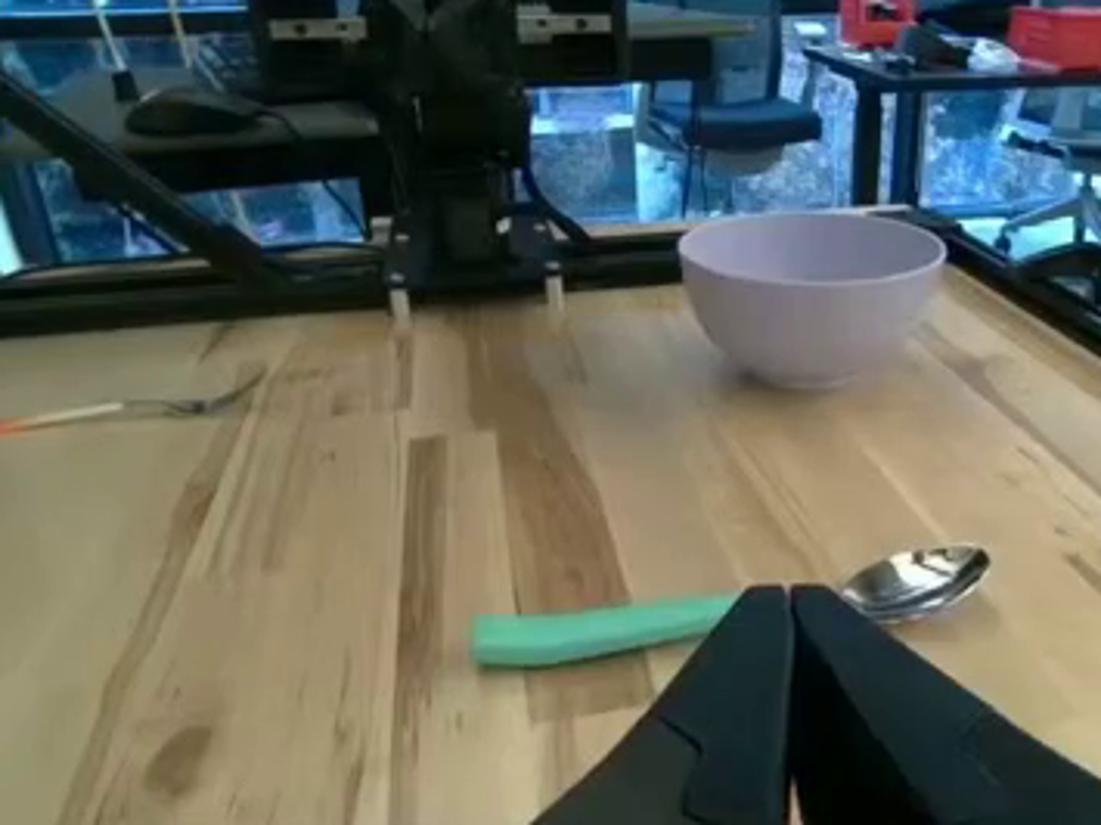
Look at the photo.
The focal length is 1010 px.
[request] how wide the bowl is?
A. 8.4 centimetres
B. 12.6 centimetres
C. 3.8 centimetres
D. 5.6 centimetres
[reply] B
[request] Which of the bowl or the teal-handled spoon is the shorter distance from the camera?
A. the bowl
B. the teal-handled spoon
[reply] B
